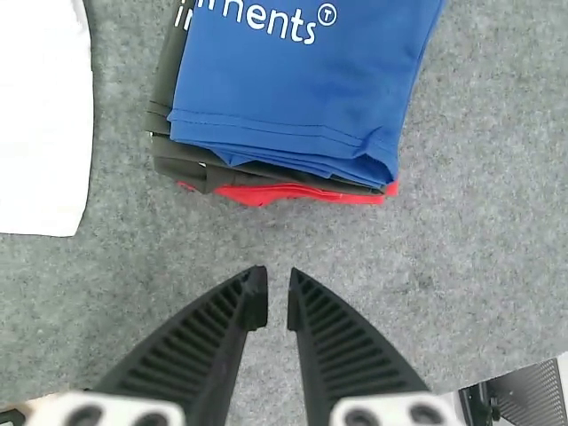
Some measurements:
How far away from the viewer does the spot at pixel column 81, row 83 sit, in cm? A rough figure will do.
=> It's about 25 cm away.
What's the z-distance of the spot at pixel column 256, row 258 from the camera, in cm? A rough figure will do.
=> 29 cm, roughly.
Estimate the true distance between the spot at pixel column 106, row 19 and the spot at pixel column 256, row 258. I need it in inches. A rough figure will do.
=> 7 in or so.
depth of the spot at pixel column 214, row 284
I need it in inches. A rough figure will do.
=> Maybe 11 in.
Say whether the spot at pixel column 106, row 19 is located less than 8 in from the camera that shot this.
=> No.
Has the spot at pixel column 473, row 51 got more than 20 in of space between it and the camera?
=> No.
